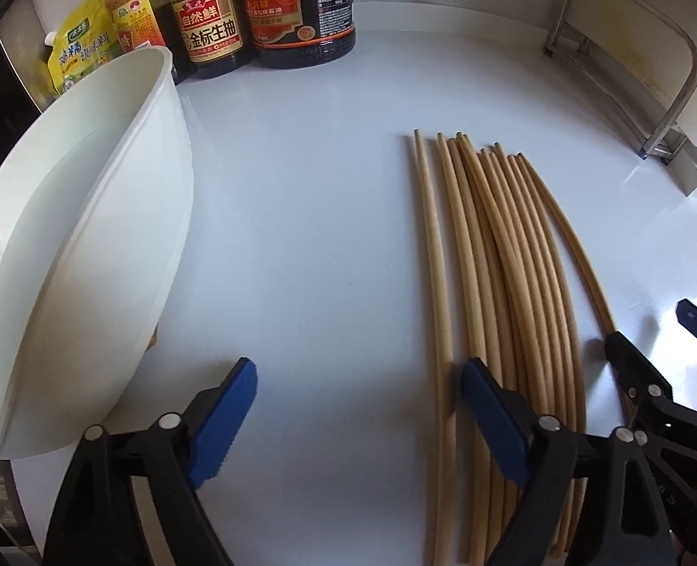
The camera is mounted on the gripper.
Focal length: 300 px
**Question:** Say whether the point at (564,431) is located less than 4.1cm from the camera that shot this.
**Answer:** No

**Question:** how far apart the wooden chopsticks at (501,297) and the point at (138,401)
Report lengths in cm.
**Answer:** 18.5cm

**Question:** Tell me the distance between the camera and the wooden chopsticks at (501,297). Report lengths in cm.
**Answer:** 12.3cm

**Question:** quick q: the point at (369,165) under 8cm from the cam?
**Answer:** No

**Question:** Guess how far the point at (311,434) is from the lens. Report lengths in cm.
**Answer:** 11.0cm

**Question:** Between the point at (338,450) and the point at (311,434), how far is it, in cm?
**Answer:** 1.3cm

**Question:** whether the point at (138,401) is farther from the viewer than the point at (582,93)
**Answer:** No

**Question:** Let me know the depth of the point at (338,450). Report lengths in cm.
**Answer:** 10.7cm

